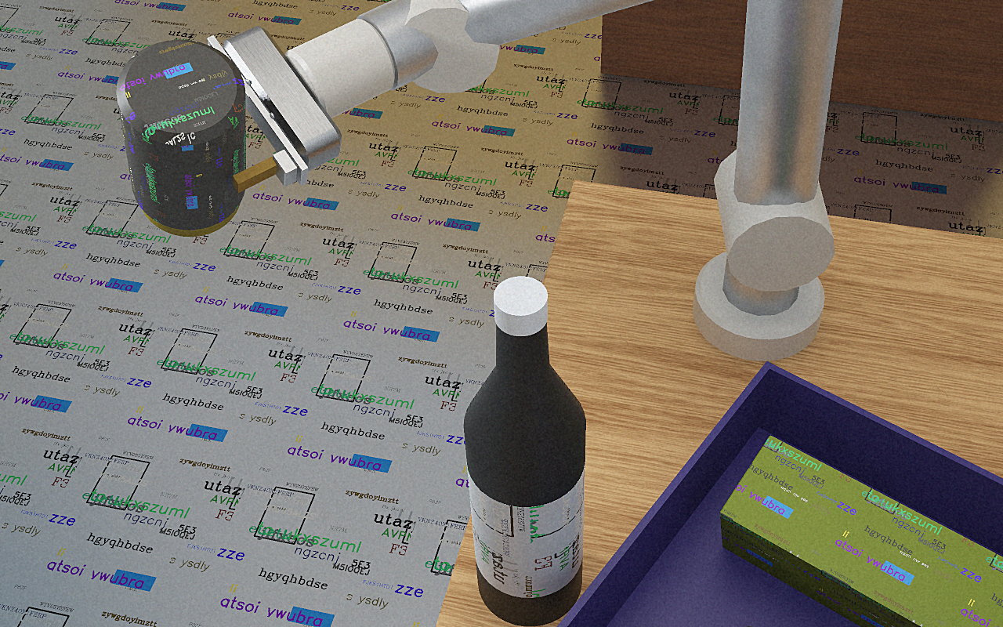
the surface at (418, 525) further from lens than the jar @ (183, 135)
yes

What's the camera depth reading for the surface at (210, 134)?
86.2 centimetres

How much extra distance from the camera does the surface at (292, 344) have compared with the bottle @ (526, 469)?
143.3 centimetres

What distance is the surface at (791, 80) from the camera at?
86.9 centimetres

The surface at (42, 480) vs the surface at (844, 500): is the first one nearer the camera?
no

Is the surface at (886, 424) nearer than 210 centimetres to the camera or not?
yes

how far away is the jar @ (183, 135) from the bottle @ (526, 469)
32.6 centimetres

